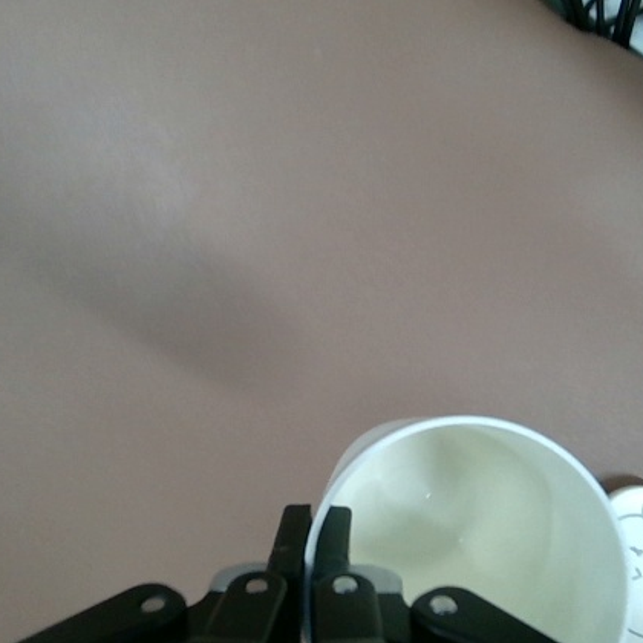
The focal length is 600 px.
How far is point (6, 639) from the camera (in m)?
0.392
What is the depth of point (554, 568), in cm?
17.3
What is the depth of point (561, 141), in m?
0.382
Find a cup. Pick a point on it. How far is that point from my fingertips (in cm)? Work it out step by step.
Where the fingertips would meet: pixel (315, 561), depth: about 16.4 cm
Cup: pixel (472, 502), depth: about 20.9 cm
Forward = object depth - fingertip depth = 20.9 - 16.4 = 4.5 cm
Right of the fingertips: about 5.3 cm
Down from the fingertips: about -0.4 cm
Total distance = sqrt(forward^2 + right^2 + down^2) = sqrt(4.5^2 + 5.3^2 + (-0.4)^2) = 7.0 cm
